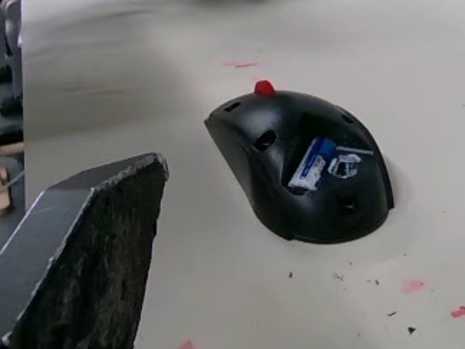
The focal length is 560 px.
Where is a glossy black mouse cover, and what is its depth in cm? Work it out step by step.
Pixel: (269, 132)
Endpoints: (247, 196), (366, 127)
Size in the image = √((366 - 247)² + (196 - 127)²) = 138 px
True size ≈ 6.1 cm
Distance from the camera = focal length × true size / size in the image = 560 × 6.1 / 138 = 24.8 cm
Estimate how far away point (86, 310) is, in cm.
6.8
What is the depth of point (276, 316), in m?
0.190
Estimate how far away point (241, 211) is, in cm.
24.1
